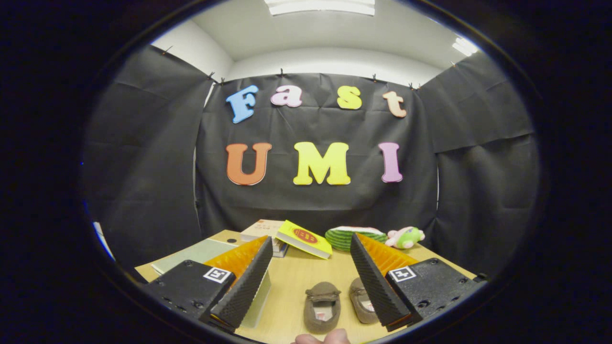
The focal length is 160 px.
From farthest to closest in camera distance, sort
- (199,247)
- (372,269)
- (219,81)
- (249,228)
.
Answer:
(219,81), (249,228), (199,247), (372,269)

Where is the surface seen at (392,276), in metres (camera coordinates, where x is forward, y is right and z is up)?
(0.062, 0.045, -0.064)

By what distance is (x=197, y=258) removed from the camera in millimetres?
286

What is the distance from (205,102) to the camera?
0.991m

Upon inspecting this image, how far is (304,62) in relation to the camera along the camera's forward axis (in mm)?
1118

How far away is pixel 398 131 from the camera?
0.954 metres

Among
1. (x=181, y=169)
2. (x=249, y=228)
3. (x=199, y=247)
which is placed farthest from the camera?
(x=181, y=169)

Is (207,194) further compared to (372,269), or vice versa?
(207,194)

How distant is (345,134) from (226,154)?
33.52 inches

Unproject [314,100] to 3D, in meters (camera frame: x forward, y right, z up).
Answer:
(1.005, 0.022, 0.643)

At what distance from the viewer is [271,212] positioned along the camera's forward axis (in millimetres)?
950

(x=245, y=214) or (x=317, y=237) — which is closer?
(x=317, y=237)

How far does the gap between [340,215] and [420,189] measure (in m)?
0.620

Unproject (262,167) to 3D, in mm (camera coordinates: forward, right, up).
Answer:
(980, -318, 76)

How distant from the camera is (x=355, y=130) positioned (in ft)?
3.249

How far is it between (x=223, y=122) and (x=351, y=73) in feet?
3.924

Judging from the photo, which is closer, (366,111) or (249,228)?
(249,228)

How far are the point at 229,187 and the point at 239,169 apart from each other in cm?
15.8

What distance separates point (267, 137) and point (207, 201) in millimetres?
701

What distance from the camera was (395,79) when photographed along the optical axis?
1.047m

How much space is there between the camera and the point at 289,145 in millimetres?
991

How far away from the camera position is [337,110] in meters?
0.997

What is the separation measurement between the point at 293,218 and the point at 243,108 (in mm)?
999
